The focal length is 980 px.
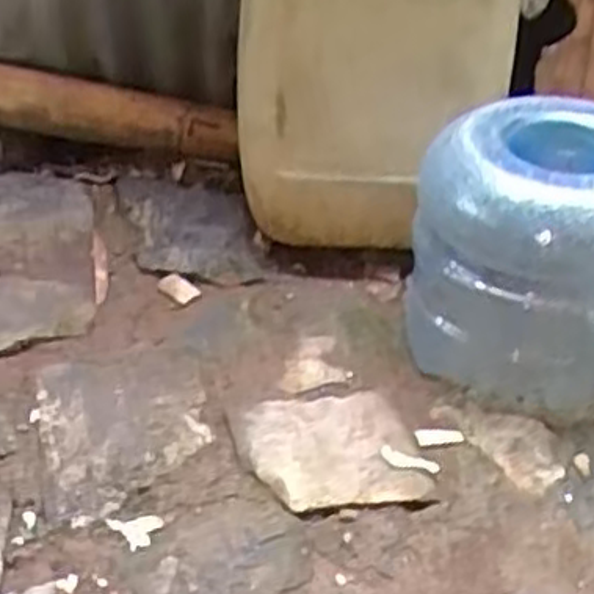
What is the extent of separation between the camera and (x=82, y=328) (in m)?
1.05

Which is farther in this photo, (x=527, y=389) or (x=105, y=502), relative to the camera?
(x=527, y=389)

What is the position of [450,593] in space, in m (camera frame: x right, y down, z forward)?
(0.136, 0.263, 0.865)

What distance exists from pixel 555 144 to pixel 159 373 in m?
0.45

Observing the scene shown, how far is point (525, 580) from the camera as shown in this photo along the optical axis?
866 mm

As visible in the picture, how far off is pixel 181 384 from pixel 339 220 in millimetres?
263

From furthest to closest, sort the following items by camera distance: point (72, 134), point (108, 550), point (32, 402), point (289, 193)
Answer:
point (72, 134)
point (289, 193)
point (32, 402)
point (108, 550)

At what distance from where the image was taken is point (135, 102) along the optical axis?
4.033 ft

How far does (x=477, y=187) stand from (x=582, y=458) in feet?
0.92

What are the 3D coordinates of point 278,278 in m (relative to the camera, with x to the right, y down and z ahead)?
(-0.022, -0.021, 1.151)

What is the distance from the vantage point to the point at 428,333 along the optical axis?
1044 millimetres

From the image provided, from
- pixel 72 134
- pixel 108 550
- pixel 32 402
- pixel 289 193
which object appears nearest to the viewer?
pixel 108 550

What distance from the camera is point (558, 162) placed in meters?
0.95

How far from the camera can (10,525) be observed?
871 millimetres

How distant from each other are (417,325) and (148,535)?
366mm

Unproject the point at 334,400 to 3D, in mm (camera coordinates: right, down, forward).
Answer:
(38, 106, 1010)

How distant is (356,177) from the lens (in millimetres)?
1099

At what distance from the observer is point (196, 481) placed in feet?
3.04

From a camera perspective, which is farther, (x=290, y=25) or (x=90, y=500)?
(x=290, y=25)

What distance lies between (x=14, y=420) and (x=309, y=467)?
29.4 centimetres

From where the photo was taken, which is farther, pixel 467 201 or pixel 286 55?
pixel 286 55

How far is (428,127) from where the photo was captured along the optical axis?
1.10 metres

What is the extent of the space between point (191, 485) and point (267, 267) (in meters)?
0.32
